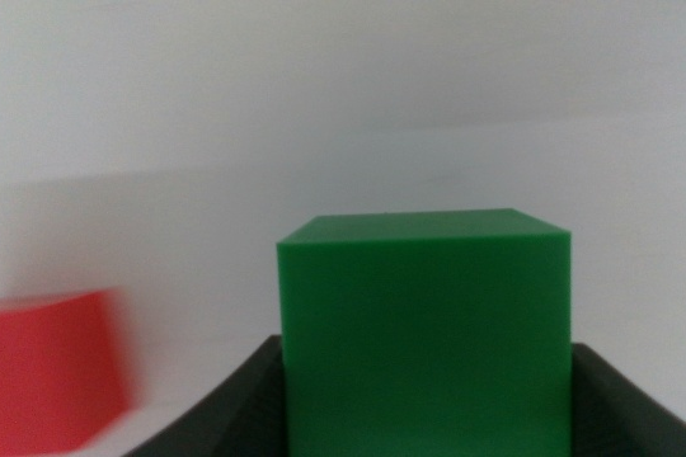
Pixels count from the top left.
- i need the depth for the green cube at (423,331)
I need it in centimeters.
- 11.8 centimeters.
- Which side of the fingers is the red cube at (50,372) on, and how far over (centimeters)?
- Left by 12.0 centimeters.
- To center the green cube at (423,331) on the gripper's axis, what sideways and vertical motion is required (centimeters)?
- Left by 0.0 centimeters and up by 1.0 centimeters.
